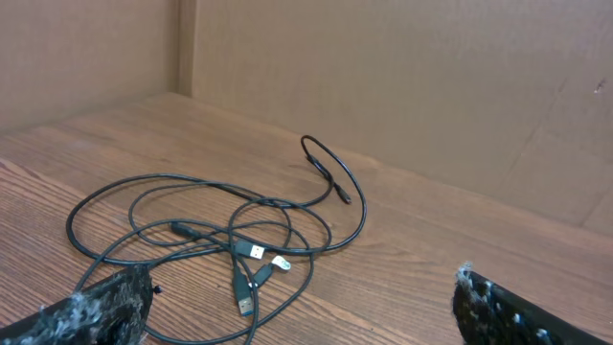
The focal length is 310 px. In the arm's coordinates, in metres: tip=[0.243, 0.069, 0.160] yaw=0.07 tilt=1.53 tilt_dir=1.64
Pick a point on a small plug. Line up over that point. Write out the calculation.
Small plug: at (245, 248)
Going straight down, the gripper lands: below the picture
Offset right in the picture ≈ -0.033 m
Offset up in the picture ≈ 0.185 m
Picture right, in the arm's axes = (cos(yaw), sin(yaw)) = (cos(0.07), sin(0.07)) = (0.998, 0.070)
Picture up, in the arm's axes = (-sin(yaw), cos(yaw)) = (-0.070, 0.998)
Move = offset right × picture right + offset up × picture up = -0.033 × (0.998, 0.070) + 0.185 × (-0.070, 0.998) = (-0.046, 0.182) m
New position = tip + move = (0.243, 0.069) + (-0.046, 0.182) = (0.197, 0.251) m
Length of the move = √((-0.046)² + 0.182²) = 0.188 m
Lined up already (within 0.02 m)? 0.188 ≥ 0.02, so no
